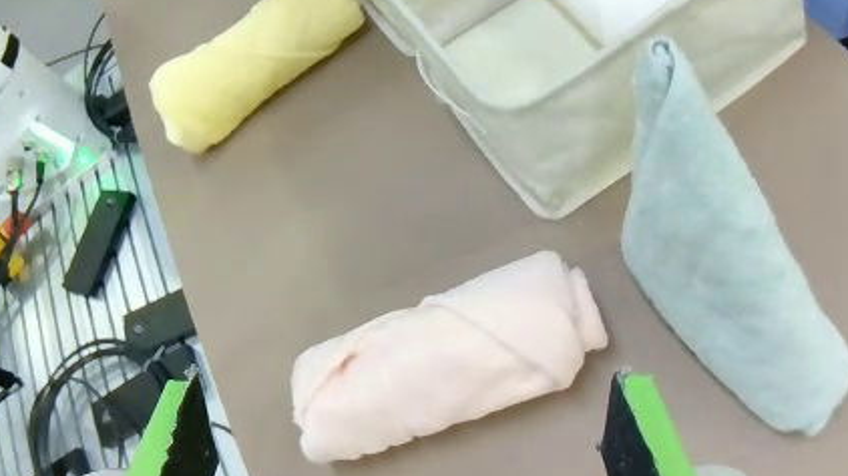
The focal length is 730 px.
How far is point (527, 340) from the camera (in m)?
0.440
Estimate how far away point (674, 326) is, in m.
0.455
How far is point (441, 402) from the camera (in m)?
0.457
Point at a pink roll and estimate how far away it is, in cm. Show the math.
Location: (493, 344)
Edge pixels: (294, 416), (593, 304)
Apparent size = √((593 − 294)² + (416 − 304)²) = 319 px
Real size ≈ 21.2 cm
Depth = focal length × real size / apparent size = 730 × 21.2 / 319 = 48.5 cm
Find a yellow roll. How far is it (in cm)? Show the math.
Location: (205, 89)
Edge pixels: (232, 26), (277, 90)
Apparent size = √((277 − 232)² + (90 − 26)²) = 78 px
Real size ≈ 7.6 cm
Depth = focal length × real size / apparent size = 730 × 7.6 / 78 = 71.1 cm
